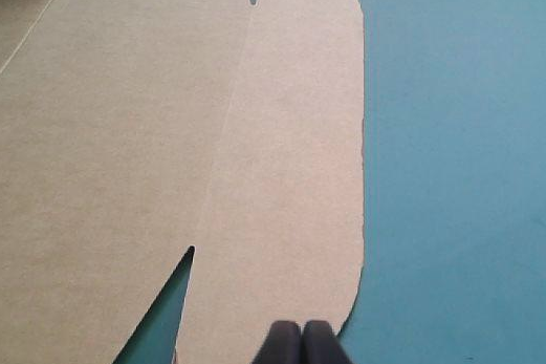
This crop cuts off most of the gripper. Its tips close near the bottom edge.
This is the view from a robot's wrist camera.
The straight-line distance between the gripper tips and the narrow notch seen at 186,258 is 185 millimetres.
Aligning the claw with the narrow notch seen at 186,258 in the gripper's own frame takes 64 millimetres to the left and 52 millimetres down.
